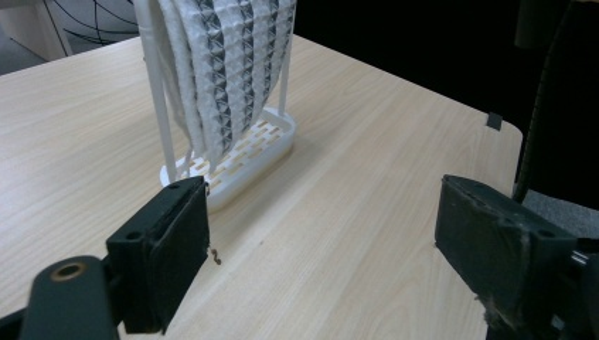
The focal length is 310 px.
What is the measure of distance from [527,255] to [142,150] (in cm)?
34.6

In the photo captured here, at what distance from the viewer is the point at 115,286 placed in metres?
0.062

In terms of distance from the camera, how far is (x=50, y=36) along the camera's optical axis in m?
1.359

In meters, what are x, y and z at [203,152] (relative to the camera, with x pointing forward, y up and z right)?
(0.219, 0.013, -0.069)

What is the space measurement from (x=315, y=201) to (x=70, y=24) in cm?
215.3

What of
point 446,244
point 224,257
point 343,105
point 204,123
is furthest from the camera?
point 343,105

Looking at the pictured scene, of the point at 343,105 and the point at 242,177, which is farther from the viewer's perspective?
the point at 343,105

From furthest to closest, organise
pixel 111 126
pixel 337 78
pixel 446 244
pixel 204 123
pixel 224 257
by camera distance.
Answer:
1. pixel 337 78
2. pixel 111 126
3. pixel 224 257
4. pixel 204 123
5. pixel 446 244

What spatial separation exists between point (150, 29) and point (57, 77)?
33.8 centimetres

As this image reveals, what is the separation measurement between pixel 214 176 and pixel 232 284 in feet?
0.352

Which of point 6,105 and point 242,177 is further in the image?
point 6,105

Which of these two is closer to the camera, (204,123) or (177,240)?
(177,240)

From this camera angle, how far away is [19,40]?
1556 mm

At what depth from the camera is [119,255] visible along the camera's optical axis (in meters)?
0.063

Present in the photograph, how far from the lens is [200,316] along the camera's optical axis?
0.726 ft

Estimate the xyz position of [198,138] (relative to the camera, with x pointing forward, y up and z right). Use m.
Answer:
(0.210, 0.022, -0.069)

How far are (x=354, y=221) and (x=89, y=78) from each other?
15.43 inches

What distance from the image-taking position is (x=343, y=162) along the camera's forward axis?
1.187 ft

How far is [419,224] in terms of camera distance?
31.2cm

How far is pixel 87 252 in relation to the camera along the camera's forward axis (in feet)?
0.793

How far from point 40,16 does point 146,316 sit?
177.3cm

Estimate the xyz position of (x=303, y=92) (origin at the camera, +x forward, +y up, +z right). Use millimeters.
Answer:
(457, 115, 6)

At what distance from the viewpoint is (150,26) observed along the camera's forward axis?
16.6 centimetres
